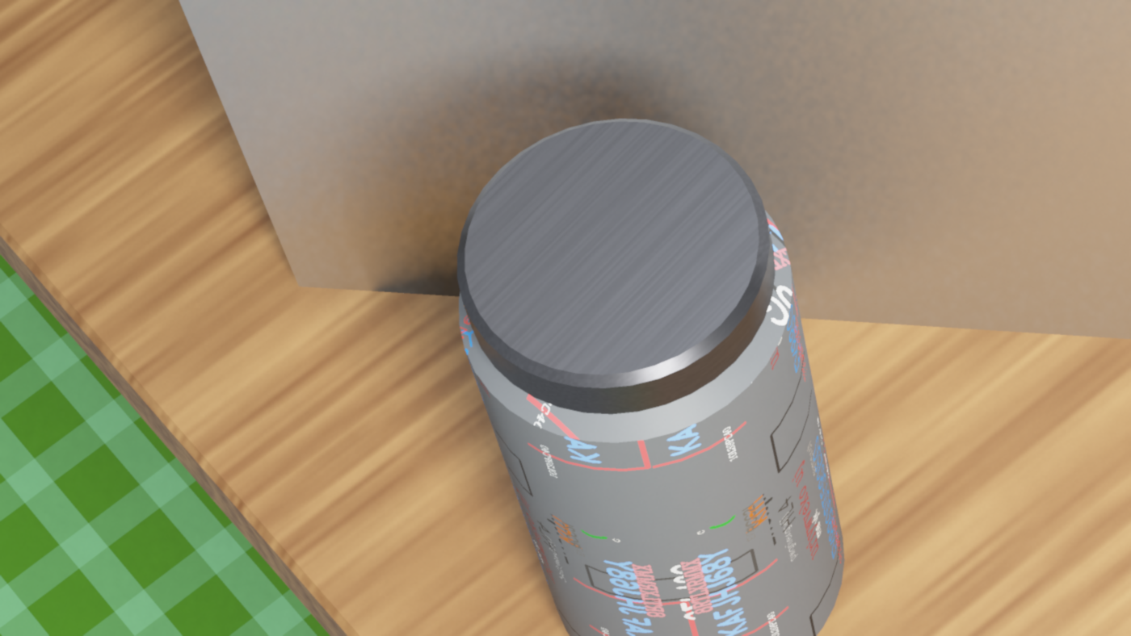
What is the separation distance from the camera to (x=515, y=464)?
78.6 centimetres

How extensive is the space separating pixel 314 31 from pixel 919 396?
0.180m

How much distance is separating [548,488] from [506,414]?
27 millimetres

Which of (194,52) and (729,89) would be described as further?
(194,52)

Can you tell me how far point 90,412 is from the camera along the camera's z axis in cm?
194.2

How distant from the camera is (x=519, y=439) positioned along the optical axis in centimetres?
76.6

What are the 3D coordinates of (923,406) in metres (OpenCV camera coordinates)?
(0.089, 0.022, 0.892)

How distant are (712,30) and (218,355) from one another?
191 mm

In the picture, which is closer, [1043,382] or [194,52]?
[1043,382]

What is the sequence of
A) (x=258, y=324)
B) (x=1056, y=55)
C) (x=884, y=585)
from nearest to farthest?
1. (x=1056, y=55)
2. (x=884, y=585)
3. (x=258, y=324)

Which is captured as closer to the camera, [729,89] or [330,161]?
[729,89]

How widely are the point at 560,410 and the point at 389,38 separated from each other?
12.2 cm

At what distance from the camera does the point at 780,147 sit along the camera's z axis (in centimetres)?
84.3

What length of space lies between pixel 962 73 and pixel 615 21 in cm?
7.8

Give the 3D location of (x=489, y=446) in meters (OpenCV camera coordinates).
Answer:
(-0.019, 0.032, 0.905)

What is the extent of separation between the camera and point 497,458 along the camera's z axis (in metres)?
0.903

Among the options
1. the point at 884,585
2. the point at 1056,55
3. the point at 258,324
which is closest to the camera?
the point at 1056,55

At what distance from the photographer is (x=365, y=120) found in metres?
0.862

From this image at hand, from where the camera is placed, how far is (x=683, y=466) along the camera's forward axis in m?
0.760

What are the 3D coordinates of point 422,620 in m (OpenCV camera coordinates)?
(-0.035, 0.074, 0.884)

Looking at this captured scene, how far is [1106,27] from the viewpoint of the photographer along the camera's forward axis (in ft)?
2.558

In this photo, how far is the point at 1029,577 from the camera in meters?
0.864

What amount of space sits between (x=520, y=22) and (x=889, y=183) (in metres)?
0.099
